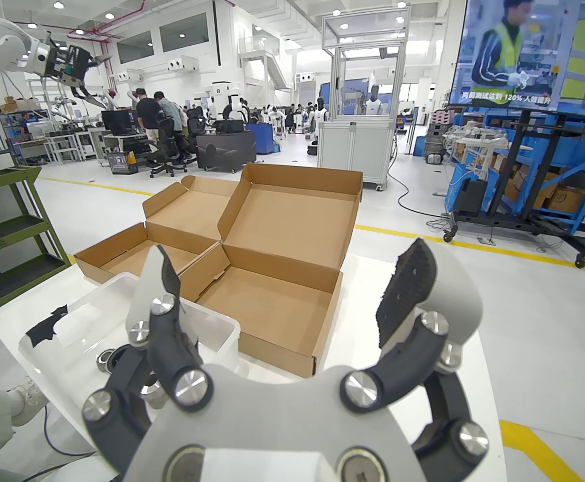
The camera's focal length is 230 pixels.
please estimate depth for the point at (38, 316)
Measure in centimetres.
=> 45.7 centimetres
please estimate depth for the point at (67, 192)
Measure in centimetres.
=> 290.2 centimetres
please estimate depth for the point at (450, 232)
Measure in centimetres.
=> 189.7 centimetres
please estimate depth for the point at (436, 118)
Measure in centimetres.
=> 415.3 centimetres
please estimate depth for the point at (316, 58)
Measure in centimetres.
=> 579.7 centimetres
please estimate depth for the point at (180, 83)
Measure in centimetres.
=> 543.7 centimetres
